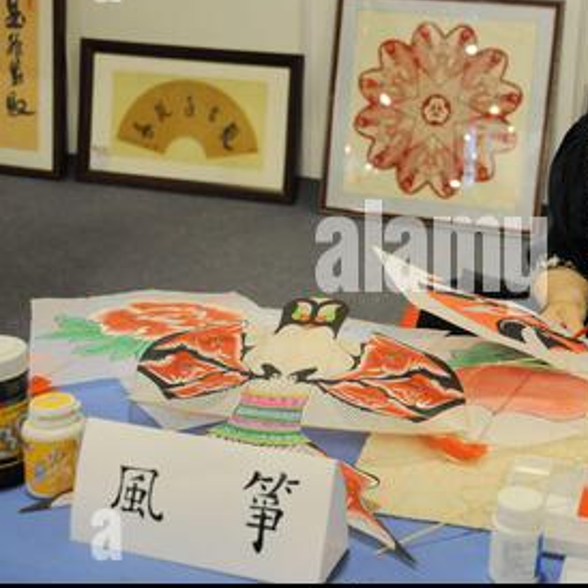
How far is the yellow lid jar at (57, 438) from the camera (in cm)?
96.0
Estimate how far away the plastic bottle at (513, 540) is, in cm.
85.7
